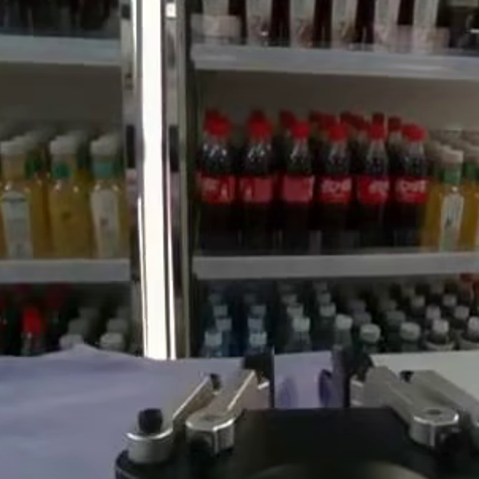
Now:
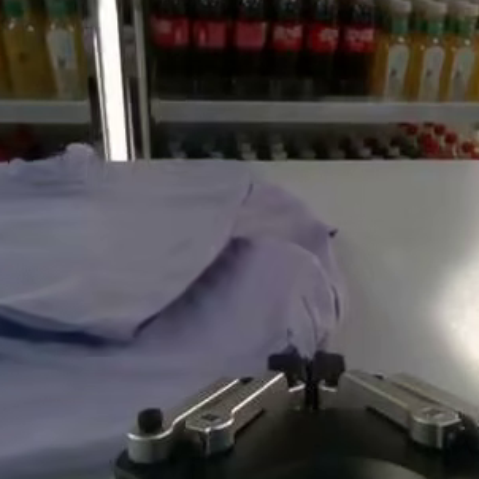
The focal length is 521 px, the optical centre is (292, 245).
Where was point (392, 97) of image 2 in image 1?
[447, 247]
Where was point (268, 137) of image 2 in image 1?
[314, 286]
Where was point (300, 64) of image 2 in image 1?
[350, 216]
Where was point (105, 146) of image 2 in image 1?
[143, 302]
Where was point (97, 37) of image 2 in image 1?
[141, 199]
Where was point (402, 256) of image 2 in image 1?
out of view
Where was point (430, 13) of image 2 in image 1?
out of view
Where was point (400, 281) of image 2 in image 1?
out of view
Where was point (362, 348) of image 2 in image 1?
out of view
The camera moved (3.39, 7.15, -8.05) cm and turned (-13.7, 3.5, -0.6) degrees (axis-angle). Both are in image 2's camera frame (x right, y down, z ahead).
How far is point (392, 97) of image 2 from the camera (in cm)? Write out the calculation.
Match in image 1: (447, 247)
Lens distortion: small
With the camera's turn undone = (447, 247) rotated by (13.7, -3.5, 0.6) degrees = (417, 123)
Parallax in y = 123 − 97 = 26 px
Pixels from centre = 123 − 245 = -122 px
Depth = (focal length × move down − pixels from centre × move ahead) / parallax = (521 × 7.15 − (-122) × (-8.05)) / 26 = (3725.15 − 982.1) / 26 = 2743.05 / 26 = 105.5 cm
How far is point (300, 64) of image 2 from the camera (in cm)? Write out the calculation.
Match in image 1: (350, 216)
Lens distortion: small
With the camera's turn undone = (350, 216) rotated by (13.7, -3.5, 0.6) degrees = (321, 88)
Parallax in y = 88 − 64 = 24 px
Pixels from centre = 88 − 245 = -157 px
Depth = (focal length × move down − pixels from centre × move ahead) / parallax = (521 × 7.15 − (-157) × (-8.05)) / 24 = (3725.15 − 1263.85) / 24 = 2461.3 / 24 = 102.6 cm
